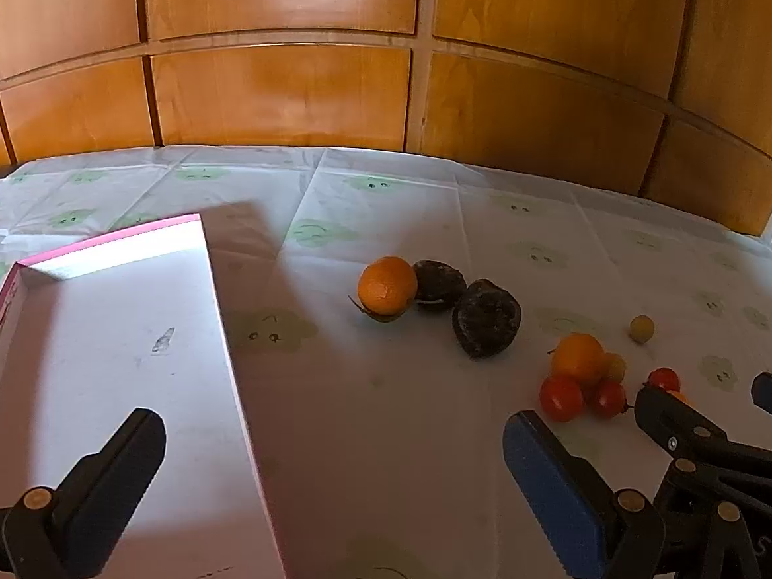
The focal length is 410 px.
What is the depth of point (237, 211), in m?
0.388
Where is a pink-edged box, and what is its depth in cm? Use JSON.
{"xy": [103, 327], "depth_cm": 26.3}
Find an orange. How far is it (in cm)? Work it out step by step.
Pixel: (386, 282)
Edges: (374, 312), (401, 258)
Apparent span = √((401 - 374)² + (312 - 258)²) = 60 px
True span ≈ 4.2 cm
Distance from the camera = focal length · true span / apparent span = 410 · 4.2 / 60 = 28.7 cm
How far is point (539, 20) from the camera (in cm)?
37.4
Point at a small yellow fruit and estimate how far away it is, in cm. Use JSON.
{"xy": [642, 327], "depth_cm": 26.8}
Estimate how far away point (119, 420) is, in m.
0.208
